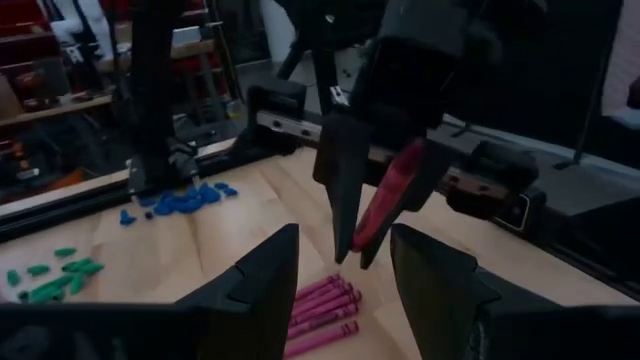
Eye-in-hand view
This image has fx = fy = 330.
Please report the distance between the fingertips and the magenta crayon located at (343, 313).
222 millimeters
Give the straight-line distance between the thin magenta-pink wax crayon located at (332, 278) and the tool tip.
248 millimeters
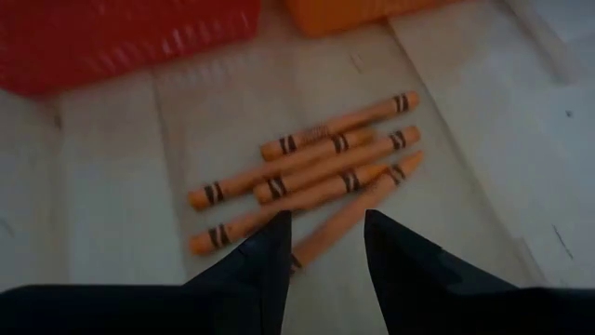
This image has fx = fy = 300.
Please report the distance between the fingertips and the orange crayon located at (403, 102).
78 millimeters
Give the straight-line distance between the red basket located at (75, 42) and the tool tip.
130 millimeters
